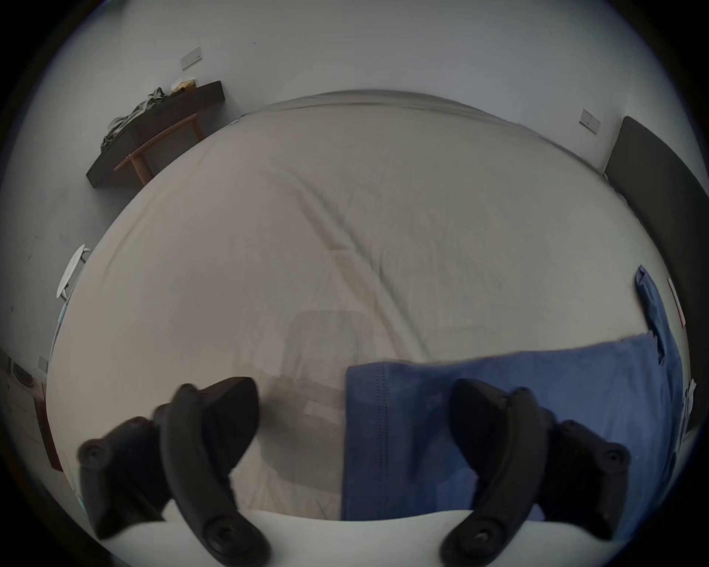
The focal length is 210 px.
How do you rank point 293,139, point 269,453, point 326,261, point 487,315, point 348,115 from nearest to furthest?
1. point 269,453
2. point 487,315
3. point 326,261
4. point 293,139
5. point 348,115

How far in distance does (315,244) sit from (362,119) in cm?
41.8

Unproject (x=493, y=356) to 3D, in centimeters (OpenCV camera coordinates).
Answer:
(8.8, 4.6, 11.0)

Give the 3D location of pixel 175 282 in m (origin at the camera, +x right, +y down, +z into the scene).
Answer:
(-0.171, -0.002, 0.153)

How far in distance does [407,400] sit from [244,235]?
0.188 meters

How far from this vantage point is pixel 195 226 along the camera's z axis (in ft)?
0.644

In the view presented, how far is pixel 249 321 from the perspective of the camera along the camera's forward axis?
131 millimetres

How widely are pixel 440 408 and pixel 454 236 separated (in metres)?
0.137

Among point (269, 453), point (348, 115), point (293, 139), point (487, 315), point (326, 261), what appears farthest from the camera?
point (348, 115)

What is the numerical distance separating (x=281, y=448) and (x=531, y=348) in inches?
6.72

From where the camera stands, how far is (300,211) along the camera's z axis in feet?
0.627

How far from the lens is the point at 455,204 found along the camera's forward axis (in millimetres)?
194

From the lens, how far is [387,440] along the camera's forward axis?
0.274 feet

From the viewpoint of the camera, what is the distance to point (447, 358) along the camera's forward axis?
113mm

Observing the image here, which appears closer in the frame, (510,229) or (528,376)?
(528,376)

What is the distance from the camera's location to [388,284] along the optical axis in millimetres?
143

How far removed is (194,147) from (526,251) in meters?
0.870

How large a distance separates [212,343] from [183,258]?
0.112m

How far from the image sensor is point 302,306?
0.136 metres

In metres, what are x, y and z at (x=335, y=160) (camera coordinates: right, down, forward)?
(-0.026, -0.171, 0.255)

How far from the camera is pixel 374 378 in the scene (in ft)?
0.332

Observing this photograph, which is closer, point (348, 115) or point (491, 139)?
point (491, 139)
